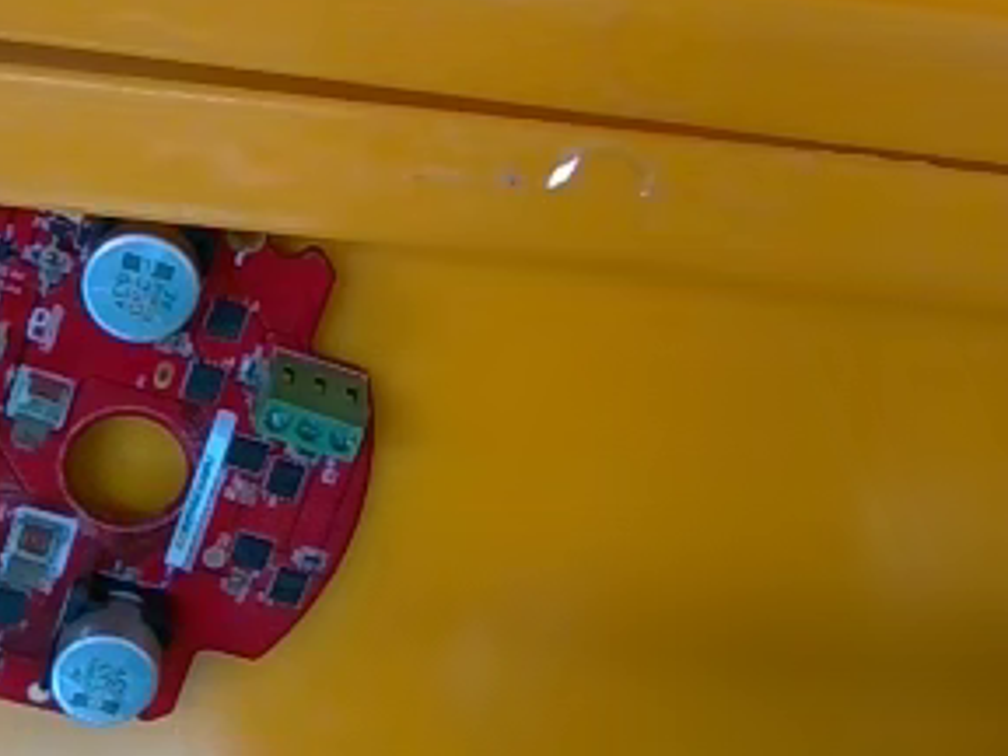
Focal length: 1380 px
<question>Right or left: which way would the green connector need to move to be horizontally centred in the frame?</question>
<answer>right</answer>
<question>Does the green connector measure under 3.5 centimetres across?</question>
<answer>yes</answer>
